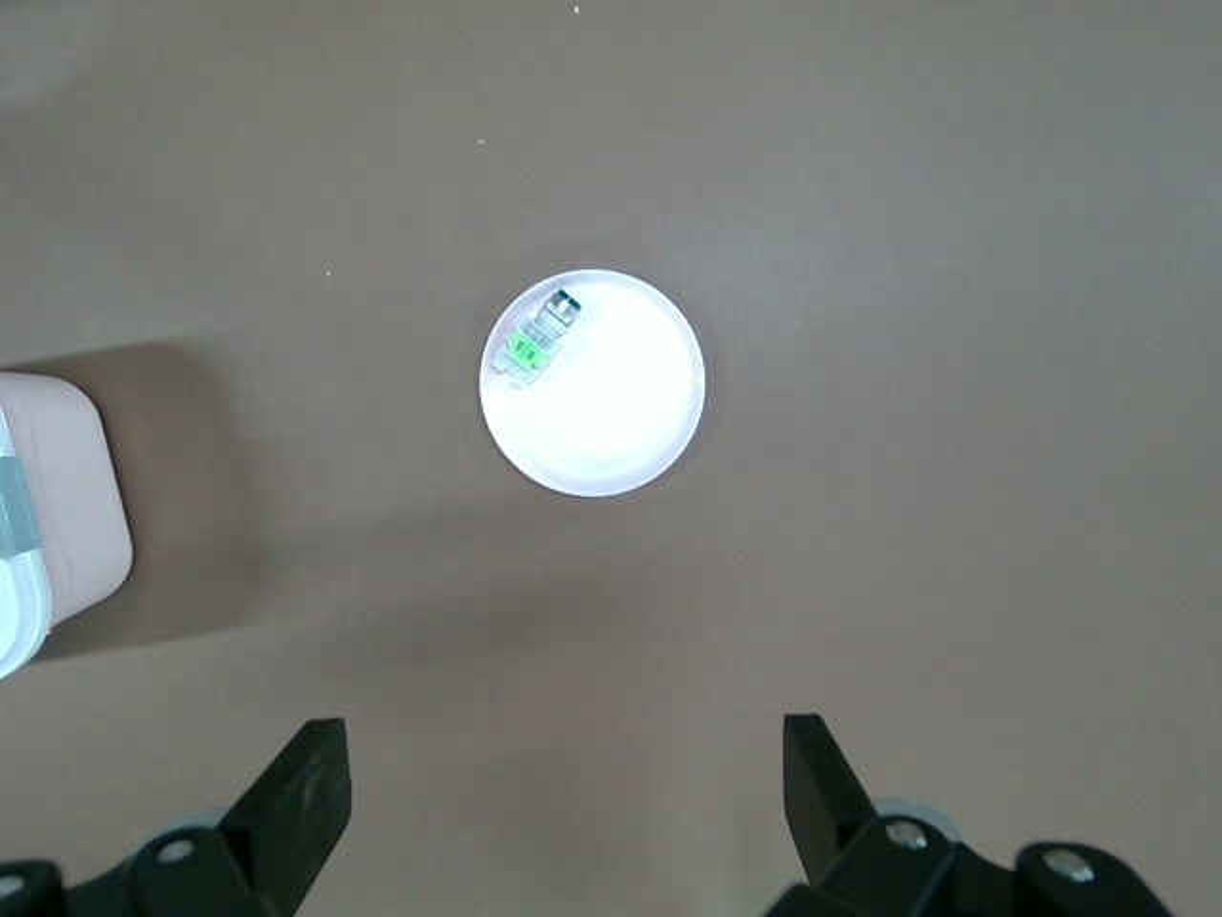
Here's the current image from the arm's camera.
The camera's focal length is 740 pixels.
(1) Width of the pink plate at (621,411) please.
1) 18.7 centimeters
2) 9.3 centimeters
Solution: 1
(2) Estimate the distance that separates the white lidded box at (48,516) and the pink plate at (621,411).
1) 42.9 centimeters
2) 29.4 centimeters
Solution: 1
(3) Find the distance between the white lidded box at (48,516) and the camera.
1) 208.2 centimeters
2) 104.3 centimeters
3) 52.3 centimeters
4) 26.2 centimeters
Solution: 3
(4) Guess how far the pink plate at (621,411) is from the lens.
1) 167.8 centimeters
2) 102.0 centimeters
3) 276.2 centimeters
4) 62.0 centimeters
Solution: 4
